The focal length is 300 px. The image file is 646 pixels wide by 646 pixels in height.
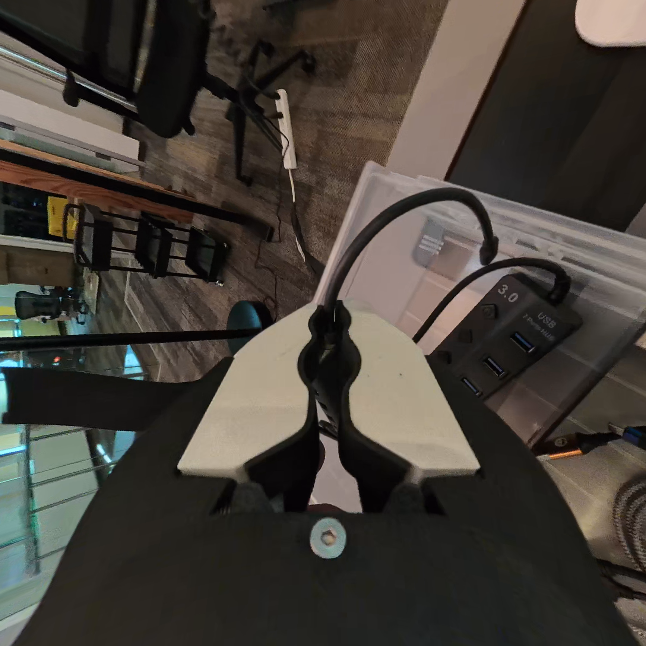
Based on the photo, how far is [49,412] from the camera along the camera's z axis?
36.31 inches

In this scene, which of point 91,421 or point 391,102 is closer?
point 91,421

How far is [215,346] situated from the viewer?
2066mm

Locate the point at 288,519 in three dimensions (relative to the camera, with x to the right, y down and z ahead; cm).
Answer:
(-0.6, 3.4, 5.1)

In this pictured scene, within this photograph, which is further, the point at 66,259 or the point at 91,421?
the point at 66,259

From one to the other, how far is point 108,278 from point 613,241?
503.9 centimetres

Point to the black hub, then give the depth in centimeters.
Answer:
(507,343), 17.4 centimeters

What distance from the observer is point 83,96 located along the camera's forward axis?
1.16 meters

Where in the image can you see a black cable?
(379,219)

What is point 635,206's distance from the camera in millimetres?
166

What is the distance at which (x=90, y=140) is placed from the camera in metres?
2.76

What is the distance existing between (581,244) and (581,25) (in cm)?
16.8

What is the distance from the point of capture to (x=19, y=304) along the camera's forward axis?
4789mm

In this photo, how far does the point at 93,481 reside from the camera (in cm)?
404.0

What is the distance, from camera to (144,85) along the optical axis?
127.2 cm

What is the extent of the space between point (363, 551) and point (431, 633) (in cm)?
1.2

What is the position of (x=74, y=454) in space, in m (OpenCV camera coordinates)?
(-3.394, 1.815, 4.154)

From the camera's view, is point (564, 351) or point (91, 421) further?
point (91, 421)

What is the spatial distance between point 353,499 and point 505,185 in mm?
316
